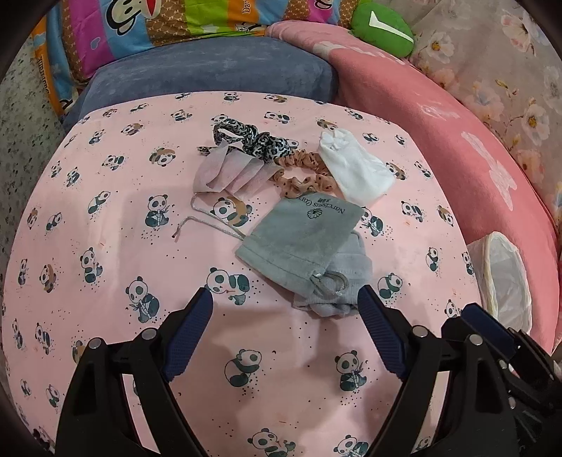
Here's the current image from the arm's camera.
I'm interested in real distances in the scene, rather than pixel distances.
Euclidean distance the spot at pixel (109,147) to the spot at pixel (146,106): 11 centimeters
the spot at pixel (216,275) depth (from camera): 16 centimeters
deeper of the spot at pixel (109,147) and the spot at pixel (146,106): the spot at pixel (146,106)
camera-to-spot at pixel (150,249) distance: 16 centimeters
